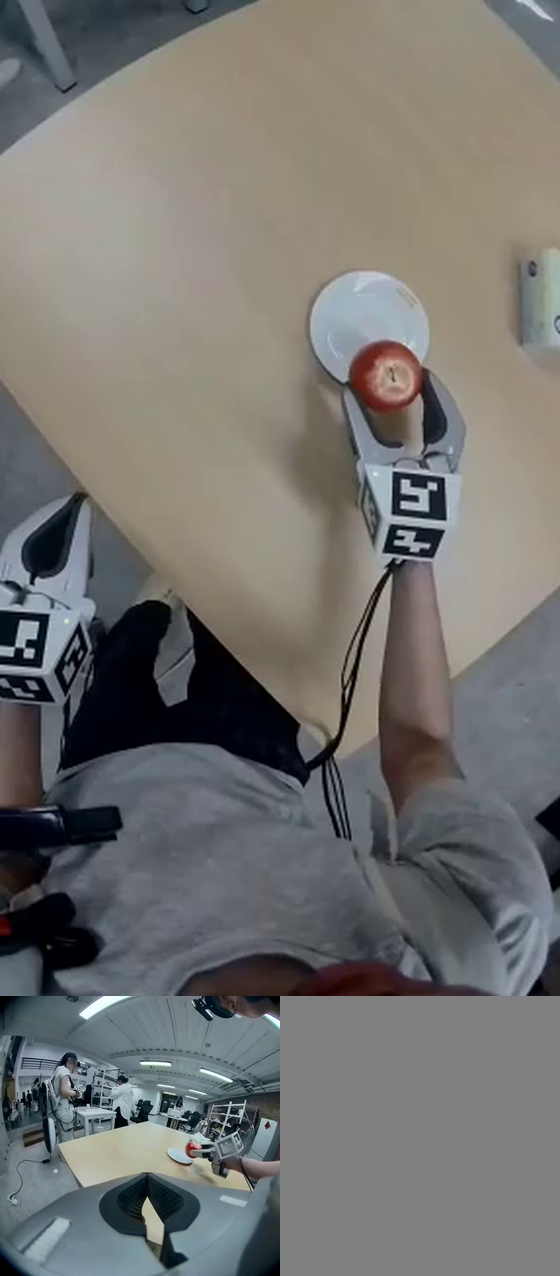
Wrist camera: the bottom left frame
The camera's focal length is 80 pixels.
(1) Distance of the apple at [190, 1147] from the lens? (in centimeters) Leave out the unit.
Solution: 32.3
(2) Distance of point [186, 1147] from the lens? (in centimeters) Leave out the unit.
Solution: 34.4
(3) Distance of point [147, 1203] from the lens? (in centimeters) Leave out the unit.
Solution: 19.0
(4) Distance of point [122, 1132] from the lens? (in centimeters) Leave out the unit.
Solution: 60.9
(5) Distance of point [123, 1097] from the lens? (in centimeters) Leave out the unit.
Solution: 153.8
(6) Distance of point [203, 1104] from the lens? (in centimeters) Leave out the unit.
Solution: 443.7
